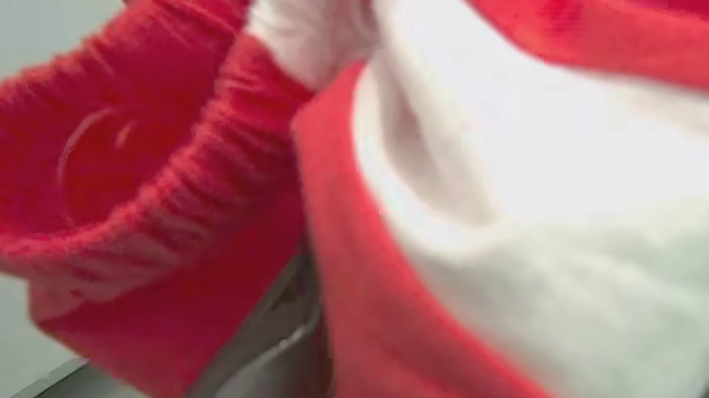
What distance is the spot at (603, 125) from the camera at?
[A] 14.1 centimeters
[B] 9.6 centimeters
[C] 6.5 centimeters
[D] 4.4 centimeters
[C] 6.5 centimeters
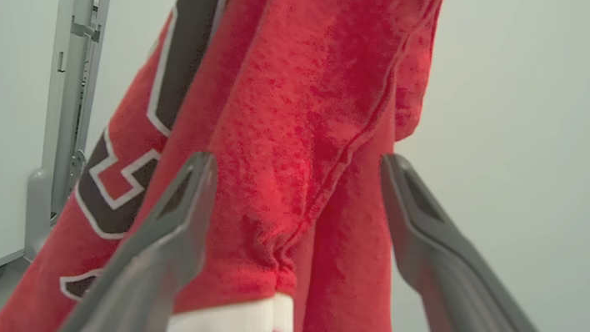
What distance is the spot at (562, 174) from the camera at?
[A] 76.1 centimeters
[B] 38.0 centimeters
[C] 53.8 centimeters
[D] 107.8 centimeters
[C] 53.8 centimeters
